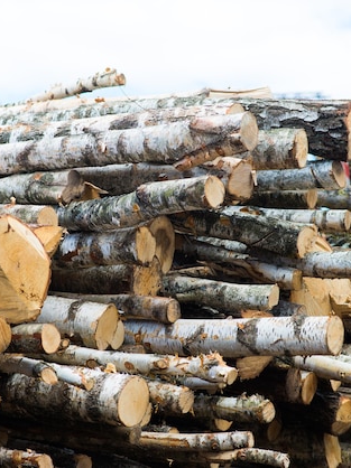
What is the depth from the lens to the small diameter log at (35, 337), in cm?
489.8
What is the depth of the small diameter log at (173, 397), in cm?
517.6
